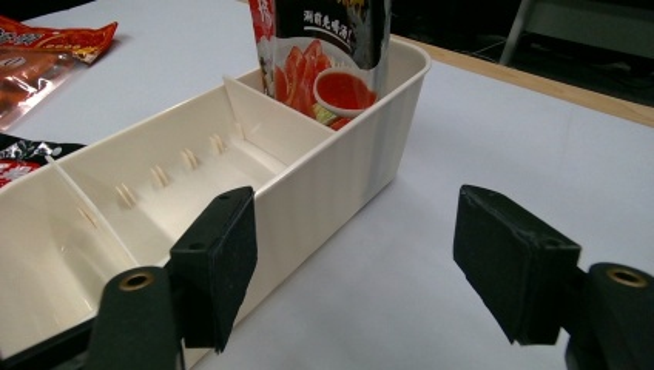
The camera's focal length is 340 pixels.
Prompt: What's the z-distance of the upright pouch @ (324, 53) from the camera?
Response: 18.8 centimetres

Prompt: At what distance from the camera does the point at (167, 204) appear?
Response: 23.9 centimetres

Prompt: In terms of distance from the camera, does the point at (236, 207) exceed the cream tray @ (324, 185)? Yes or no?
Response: no

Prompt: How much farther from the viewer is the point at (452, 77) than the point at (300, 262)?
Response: 16.4 centimetres

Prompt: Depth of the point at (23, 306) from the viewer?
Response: 18.8 centimetres

